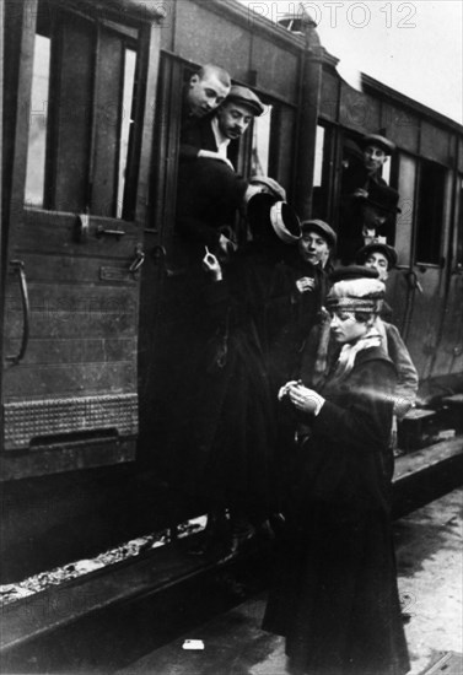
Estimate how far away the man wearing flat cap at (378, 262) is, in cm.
589.5
